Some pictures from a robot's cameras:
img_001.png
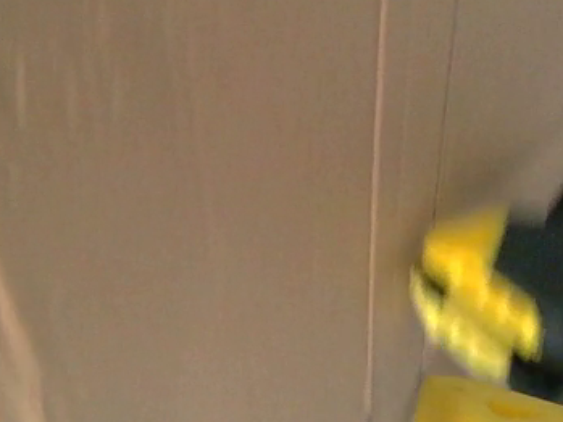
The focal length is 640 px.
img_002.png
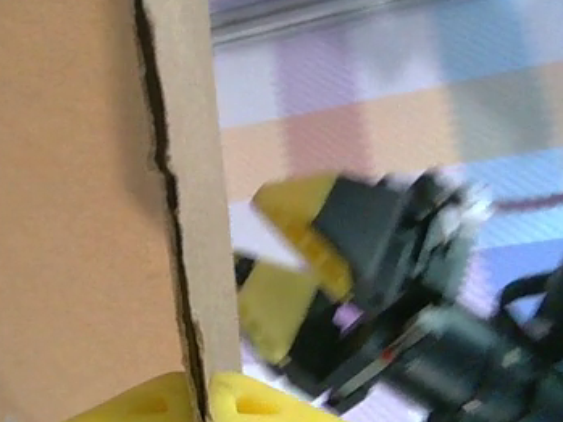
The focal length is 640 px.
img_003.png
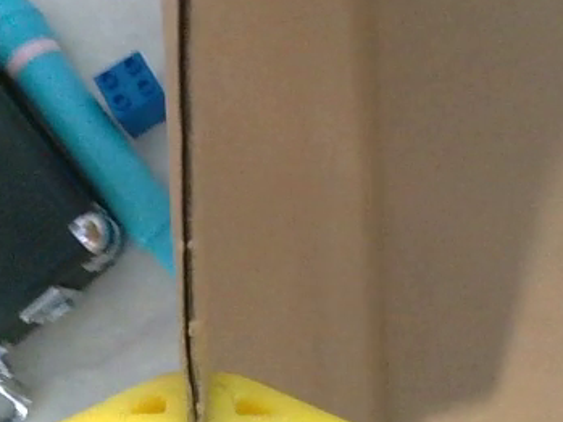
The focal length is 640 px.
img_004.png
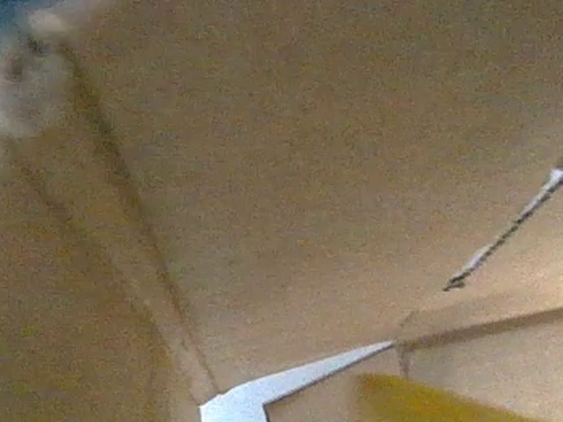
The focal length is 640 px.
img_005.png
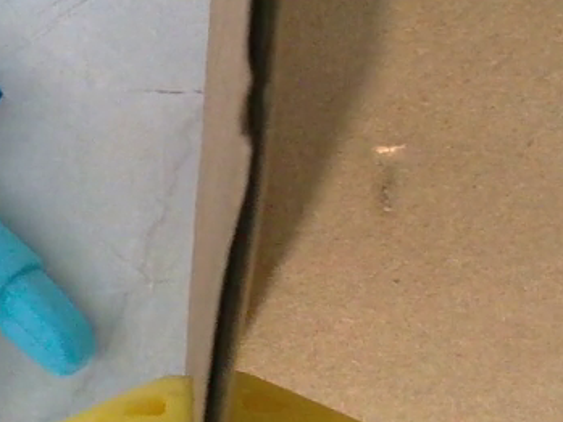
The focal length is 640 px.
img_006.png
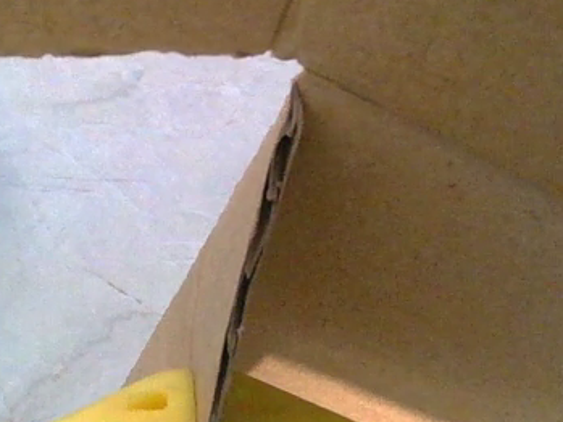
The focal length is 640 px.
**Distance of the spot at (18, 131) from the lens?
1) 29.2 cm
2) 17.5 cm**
1

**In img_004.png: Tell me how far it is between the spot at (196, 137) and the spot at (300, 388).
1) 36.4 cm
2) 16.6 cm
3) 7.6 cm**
2

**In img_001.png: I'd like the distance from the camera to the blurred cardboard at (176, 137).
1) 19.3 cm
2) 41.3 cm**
1

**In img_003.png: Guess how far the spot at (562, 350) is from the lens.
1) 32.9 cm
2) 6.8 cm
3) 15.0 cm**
1

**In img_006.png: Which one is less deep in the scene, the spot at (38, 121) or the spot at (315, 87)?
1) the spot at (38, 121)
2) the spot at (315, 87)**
2

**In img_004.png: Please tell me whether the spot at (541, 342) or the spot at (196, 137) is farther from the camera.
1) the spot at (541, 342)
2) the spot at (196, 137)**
1

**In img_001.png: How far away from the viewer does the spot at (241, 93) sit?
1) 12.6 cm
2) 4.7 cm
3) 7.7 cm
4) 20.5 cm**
4

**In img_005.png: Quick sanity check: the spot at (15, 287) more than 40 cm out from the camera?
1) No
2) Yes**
1

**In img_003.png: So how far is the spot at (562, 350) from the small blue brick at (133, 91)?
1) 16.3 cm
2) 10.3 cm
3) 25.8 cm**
3

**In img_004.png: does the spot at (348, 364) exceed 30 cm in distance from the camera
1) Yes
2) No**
2

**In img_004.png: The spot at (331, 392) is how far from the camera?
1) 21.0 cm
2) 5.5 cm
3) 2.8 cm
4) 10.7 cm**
1

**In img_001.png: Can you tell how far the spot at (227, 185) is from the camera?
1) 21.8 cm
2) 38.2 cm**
1

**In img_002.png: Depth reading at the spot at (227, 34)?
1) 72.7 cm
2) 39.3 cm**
1

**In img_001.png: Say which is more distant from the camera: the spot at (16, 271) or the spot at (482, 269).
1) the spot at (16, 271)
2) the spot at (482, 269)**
2

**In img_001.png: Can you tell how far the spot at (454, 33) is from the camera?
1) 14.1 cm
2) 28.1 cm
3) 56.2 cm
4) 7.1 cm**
2

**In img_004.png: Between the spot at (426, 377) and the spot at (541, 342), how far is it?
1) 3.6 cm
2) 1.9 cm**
1

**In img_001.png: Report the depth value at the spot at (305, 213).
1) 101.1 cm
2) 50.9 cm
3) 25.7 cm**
3

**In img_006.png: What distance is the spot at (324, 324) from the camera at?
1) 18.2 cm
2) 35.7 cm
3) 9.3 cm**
3

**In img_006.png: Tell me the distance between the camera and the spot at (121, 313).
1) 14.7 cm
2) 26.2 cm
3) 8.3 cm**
2

